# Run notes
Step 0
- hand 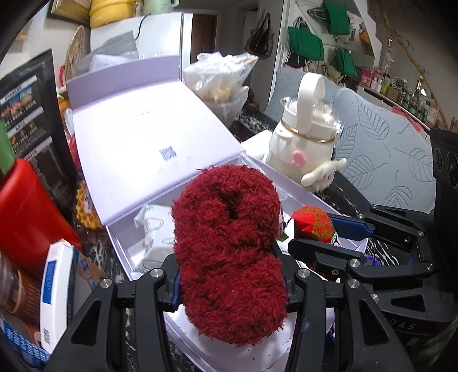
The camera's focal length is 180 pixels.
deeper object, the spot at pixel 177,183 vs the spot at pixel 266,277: the spot at pixel 177,183
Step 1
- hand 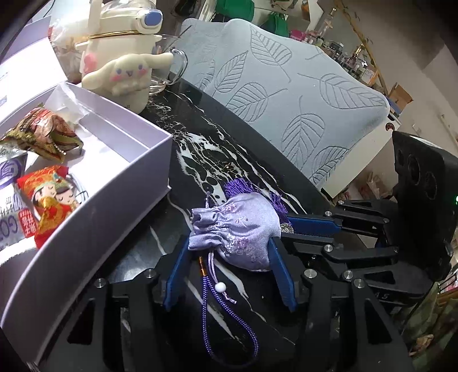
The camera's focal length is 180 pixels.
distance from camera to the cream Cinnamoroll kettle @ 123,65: 0.111 m
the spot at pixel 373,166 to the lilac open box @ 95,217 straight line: 2.404 m
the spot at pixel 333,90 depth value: 0.274 m
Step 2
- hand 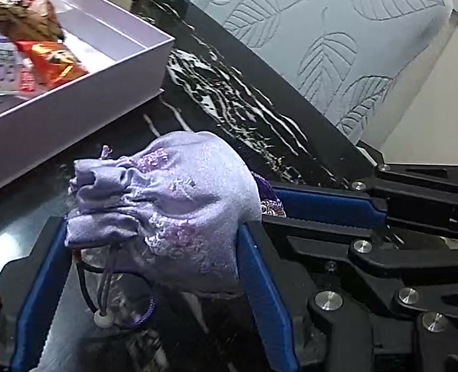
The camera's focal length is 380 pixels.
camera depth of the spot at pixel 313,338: 0.078 m
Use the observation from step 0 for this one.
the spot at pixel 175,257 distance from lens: 0.089 m
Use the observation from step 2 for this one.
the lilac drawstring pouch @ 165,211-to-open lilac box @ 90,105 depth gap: 0.146 m
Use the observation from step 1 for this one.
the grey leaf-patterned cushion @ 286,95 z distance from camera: 0.323 m
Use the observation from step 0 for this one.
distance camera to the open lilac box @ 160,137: 0.219 m
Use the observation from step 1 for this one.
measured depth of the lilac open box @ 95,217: 0.072 m
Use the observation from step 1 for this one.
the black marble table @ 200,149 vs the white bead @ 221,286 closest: the white bead
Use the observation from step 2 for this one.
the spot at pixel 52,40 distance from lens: 0.295 m
